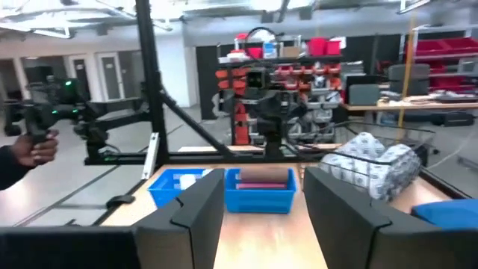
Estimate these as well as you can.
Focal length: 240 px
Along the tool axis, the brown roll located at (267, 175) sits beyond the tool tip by 36.6 centimetres.
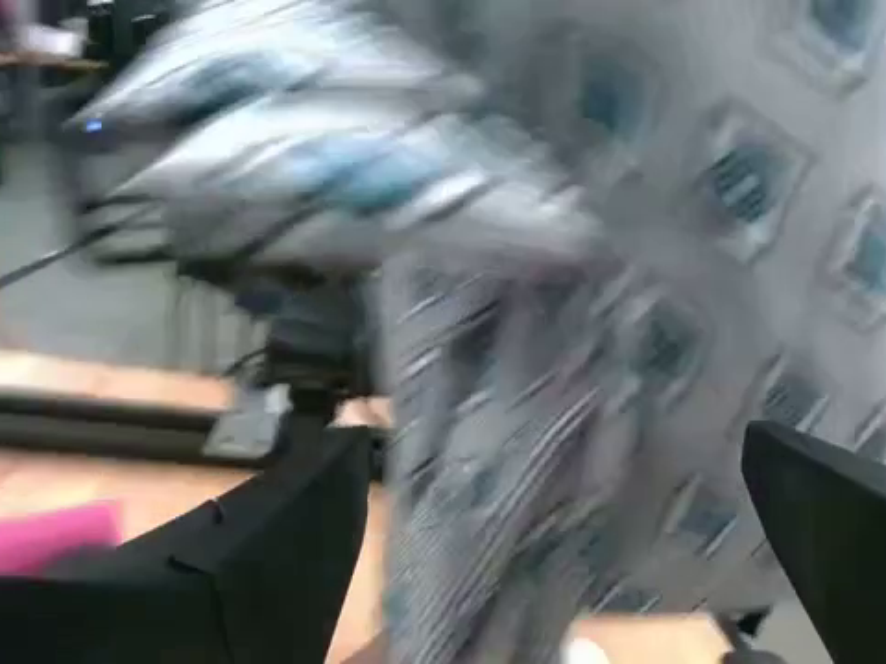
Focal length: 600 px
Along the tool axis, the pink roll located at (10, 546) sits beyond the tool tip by 21.2 centimetres.
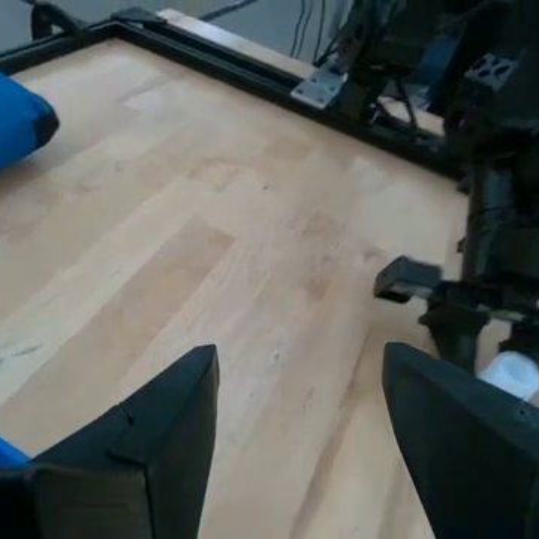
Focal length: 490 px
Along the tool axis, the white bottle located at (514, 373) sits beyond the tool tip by 20.3 centimetres.
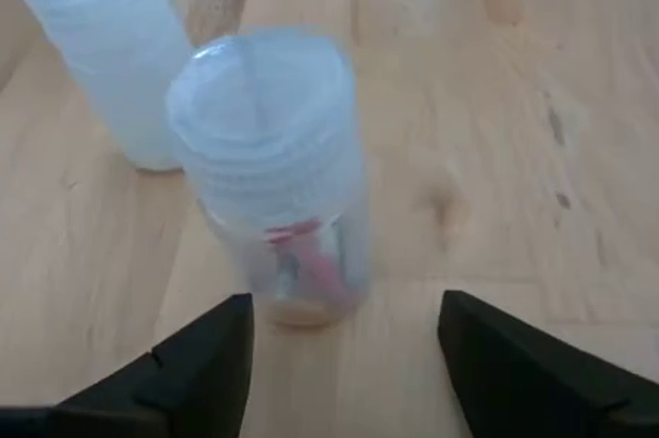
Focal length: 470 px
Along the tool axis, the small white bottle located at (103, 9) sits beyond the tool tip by 2.3 centimetres.
